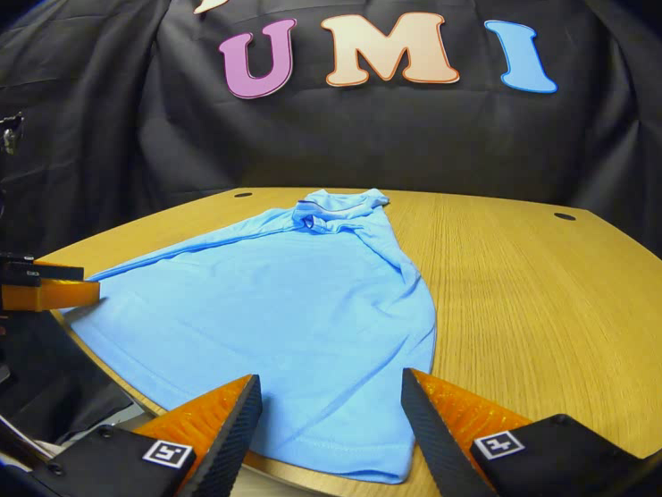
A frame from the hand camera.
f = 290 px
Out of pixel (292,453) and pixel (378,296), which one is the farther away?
pixel (378,296)
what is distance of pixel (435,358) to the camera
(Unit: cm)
16.7
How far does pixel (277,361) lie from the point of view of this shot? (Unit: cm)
17.1
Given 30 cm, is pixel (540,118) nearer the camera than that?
Nope.
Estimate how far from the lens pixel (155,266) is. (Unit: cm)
32.2
